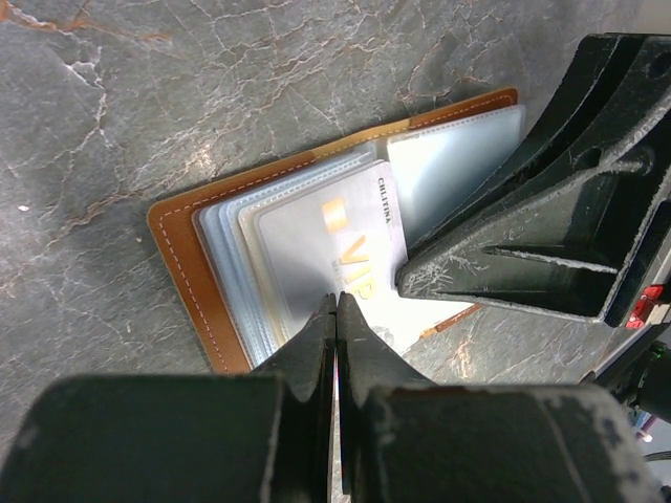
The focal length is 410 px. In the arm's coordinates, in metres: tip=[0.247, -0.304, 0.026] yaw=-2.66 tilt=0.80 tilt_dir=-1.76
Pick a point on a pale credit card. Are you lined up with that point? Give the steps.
Pale credit card: pixel (326, 235)
Where the gripper would land if it went straight down: (311, 291)
Offset right in the picture ≈ -0.003 m
Offset up in the picture ≈ 0.026 m
Picture right, in the arm's axes = (cos(yaw), sin(yaw)) = (cos(-2.66), sin(-2.66)) = (-0.886, -0.463)
Picture up, in the arm's axes = (-sin(yaw), cos(yaw)) = (0.463, -0.886)
Move = offset right × picture right + offset up × picture up = -0.003 × (-0.886, -0.463) + 0.026 × (0.463, -0.886) = (0.015, -0.022) m
Goal = tip + move = (0.247, -0.304) + (0.015, -0.022) = (0.262, -0.326) m
Length of the move = √(0.015² + (-0.022)²) = 0.027 m
Lined up (within 0.02 m)? 0.027 ≥ 0.02, so no
